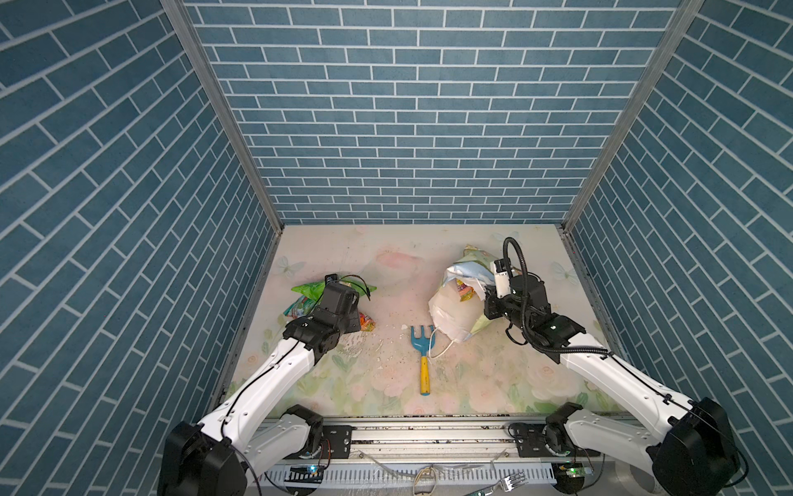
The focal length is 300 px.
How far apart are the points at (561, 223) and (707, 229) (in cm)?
61.4
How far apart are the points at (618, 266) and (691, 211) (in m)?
0.29
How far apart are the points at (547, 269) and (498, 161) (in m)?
0.43
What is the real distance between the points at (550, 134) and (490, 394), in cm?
81.9
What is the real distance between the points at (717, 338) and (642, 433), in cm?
34.3
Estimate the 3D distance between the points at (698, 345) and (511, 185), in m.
0.70
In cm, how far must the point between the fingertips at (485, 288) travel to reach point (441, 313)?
19.0
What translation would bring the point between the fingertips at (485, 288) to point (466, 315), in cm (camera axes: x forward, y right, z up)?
15.5, -2.7, -10.8
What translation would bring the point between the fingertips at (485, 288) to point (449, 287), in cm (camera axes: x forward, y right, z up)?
20.1, -7.5, -1.9
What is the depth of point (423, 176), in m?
1.11
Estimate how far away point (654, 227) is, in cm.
83.7
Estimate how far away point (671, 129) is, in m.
0.79
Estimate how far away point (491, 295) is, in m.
0.73
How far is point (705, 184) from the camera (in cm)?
69.1
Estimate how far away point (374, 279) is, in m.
1.09
